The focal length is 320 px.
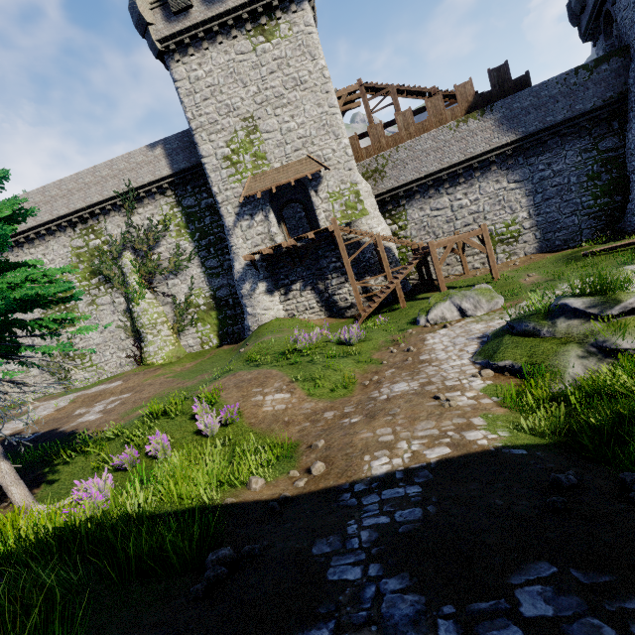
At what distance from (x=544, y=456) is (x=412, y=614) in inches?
139

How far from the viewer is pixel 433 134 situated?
21359 millimetres

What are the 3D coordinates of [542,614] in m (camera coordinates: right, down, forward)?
(1.46, 1.93, 2.06)

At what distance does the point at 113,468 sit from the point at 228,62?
23.8 meters

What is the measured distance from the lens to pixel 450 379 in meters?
8.58

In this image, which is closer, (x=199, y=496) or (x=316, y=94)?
(x=199, y=496)

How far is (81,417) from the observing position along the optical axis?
17.6 meters

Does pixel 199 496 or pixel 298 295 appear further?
pixel 298 295

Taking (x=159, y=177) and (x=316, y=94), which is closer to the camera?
(x=316, y=94)

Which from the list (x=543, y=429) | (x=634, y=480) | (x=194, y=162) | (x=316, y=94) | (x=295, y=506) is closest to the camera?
(x=634, y=480)

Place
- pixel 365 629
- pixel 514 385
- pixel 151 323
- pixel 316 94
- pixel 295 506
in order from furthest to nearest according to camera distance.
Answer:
pixel 151 323 → pixel 316 94 → pixel 514 385 → pixel 295 506 → pixel 365 629

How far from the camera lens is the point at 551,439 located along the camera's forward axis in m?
5.32

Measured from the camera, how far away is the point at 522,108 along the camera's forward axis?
19.6 m

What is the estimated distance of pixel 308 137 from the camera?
2097 cm

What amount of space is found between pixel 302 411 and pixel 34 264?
877 centimetres

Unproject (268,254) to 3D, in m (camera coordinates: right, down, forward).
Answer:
(-3.28, -4.20, 21.17)

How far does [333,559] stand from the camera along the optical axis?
10.5 feet

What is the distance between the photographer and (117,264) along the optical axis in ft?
84.7

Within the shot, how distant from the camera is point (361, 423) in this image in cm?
731

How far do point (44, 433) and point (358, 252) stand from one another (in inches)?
784

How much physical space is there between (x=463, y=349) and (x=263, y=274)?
606 inches

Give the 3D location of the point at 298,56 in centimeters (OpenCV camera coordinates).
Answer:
(-123, -1666, 2023)

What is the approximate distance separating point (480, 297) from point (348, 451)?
36.3 ft
